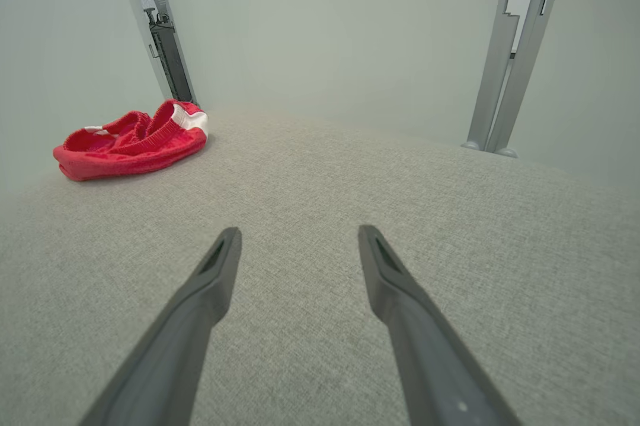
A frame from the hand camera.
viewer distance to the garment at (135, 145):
356 millimetres
